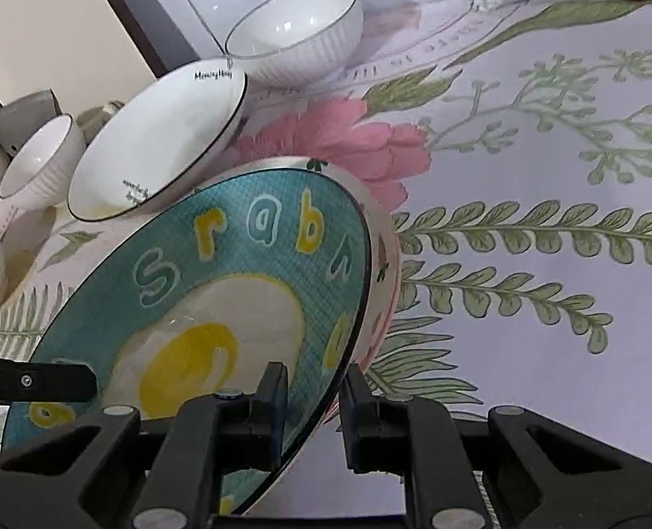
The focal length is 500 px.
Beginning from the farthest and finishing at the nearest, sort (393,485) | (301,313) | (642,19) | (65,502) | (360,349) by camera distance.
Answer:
(642,19) > (393,485) > (301,313) > (360,349) > (65,502)

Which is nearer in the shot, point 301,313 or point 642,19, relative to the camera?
point 301,313

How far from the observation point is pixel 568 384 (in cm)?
19.9

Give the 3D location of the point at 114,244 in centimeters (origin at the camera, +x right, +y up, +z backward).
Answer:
(-18.1, 1.7, -40.6)

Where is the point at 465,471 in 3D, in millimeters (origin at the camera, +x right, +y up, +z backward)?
(21, -31, -70)

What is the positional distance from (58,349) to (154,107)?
337mm

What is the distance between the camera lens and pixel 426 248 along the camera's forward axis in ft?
0.89

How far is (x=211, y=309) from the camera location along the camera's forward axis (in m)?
0.22

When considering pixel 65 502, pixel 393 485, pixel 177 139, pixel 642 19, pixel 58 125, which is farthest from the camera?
pixel 58 125

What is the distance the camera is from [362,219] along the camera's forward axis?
0.17m

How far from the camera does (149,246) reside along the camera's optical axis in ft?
0.81

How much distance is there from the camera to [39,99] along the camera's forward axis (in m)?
0.54

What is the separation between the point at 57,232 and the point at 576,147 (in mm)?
470

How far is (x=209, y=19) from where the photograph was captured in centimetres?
48.7

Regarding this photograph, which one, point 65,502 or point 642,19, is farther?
point 642,19

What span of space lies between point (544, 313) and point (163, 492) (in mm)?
204

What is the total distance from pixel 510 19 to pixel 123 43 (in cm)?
38.0

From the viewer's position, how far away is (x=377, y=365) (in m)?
0.24

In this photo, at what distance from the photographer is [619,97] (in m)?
0.27

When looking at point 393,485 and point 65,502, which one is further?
point 393,485

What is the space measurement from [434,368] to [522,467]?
0.16 meters

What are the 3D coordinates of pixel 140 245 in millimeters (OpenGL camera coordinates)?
(-96, 10, -249)

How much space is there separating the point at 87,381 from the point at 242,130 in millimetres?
273
